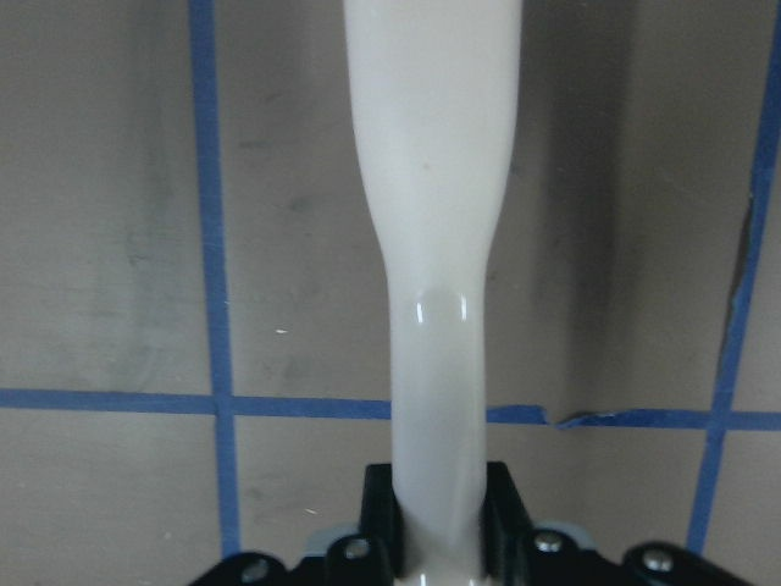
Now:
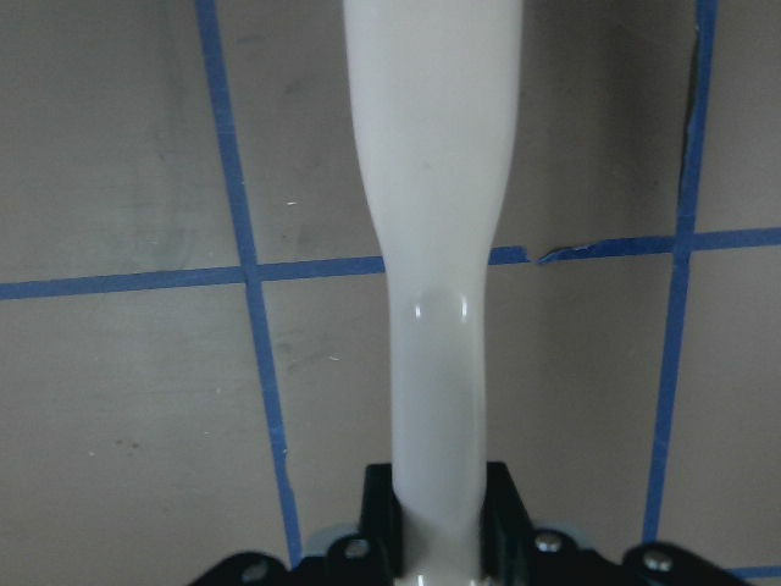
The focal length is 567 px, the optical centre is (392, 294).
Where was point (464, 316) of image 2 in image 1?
moved
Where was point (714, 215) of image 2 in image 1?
[753, 395]
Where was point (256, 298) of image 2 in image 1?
[227, 434]
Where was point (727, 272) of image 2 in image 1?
[763, 456]
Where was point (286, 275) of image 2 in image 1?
[264, 411]
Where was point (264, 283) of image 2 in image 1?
[238, 418]
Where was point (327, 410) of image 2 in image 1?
hidden
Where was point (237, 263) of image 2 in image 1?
[208, 391]
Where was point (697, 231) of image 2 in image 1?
[734, 409]
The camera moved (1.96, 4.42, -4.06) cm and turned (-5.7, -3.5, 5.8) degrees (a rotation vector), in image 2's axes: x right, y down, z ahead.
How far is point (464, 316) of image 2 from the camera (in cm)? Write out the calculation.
Same point in image 1: it moved, so can't triangulate
Depth by eye: about 12.1 cm
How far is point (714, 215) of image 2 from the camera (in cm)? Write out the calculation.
Same point in image 1: (753, 395)
Lens distortion: small
With the camera's turn undone = (753, 395) rotated by (5.7, 3.5, -5.8) degrees = (806, 301)
Disparity in x = 806 - 714 = 92 px
Pixels from centre = 806 - 392 = 414 px
Depth = (focal length * move right - pixels from centre * move ahead) / disparity = (567 * 1.96 - 414 * (-4.06)) / 92 = (1111.32 - (-1680.84)) / 92 = 2792.16 / 92 = 30.3 cm
